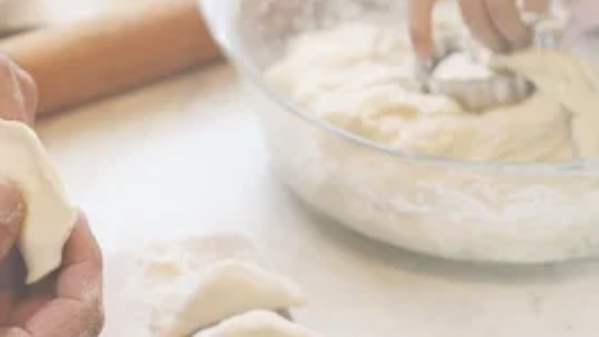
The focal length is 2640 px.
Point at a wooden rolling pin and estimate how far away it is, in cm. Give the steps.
Position in the image: (115, 51)
Edge pixels: (28, 71), (203, 26)
Apparent size = sqrt((203 - 28)**2 + (71 - 26)**2) = 181 px
Real size ~ 11.2 cm
Distance from the camera = focal length * real size / apparent size = 2640 * 11.2 / 181 = 163.4 cm
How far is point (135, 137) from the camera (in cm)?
161.0
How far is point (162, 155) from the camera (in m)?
1.594
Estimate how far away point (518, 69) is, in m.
1.521
